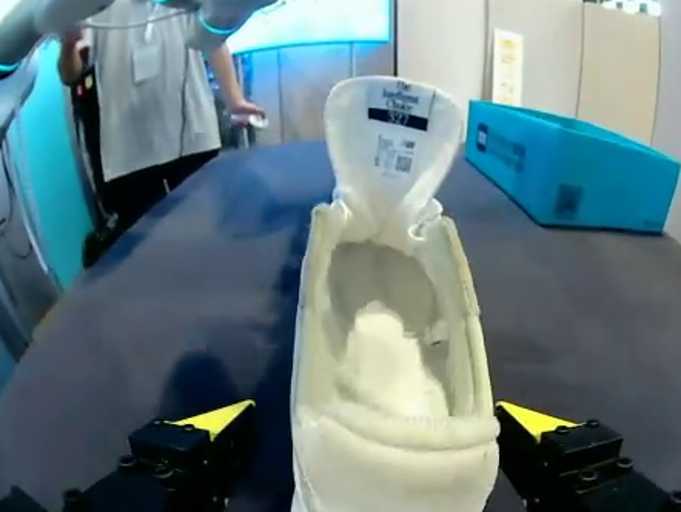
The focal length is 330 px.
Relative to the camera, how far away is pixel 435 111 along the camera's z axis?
6.17 inches

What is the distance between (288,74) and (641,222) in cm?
194.8

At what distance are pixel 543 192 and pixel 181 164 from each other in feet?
3.123

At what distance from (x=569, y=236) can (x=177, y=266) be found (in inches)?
19.55

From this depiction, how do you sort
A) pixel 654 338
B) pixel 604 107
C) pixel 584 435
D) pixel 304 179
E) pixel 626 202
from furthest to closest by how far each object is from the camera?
pixel 604 107, pixel 304 179, pixel 626 202, pixel 654 338, pixel 584 435

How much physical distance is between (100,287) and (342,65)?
180.8cm

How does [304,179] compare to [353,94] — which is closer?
[353,94]

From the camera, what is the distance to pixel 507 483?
124mm

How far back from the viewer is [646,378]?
0.516ft

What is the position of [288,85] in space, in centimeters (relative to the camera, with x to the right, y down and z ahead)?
(-34.2, -106.5, 181.8)

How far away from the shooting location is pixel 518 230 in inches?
14.66

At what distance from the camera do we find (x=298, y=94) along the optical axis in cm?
184.1

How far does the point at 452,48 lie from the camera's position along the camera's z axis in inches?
65.87

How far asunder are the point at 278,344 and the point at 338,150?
0.481ft

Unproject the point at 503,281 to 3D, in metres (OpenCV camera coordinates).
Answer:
(0.155, 0.022, 0.283)

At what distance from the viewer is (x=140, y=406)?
0.611 feet

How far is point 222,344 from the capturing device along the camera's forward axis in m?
0.238

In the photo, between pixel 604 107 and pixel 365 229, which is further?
pixel 604 107

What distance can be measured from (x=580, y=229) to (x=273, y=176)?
540 millimetres

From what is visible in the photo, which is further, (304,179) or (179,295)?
(304,179)

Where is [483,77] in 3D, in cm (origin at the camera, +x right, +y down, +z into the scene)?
(91.6, -124.2, 181.6)

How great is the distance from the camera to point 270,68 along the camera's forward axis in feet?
5.805

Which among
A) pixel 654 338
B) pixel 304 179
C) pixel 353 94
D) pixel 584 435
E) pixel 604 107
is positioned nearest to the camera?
pixel 584 435
